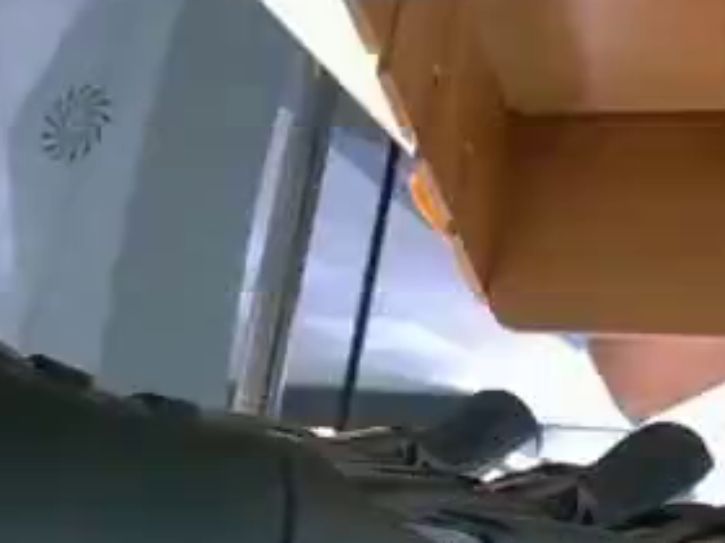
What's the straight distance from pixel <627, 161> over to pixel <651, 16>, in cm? Looks like 4.0 cm.
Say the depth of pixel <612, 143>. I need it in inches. It's roughly 10.6 in from the lens.
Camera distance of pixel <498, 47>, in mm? 263 mm.
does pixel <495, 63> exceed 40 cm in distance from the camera No.
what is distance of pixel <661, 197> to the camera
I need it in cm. Around 26.0 cm.
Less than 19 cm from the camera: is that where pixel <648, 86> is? No.
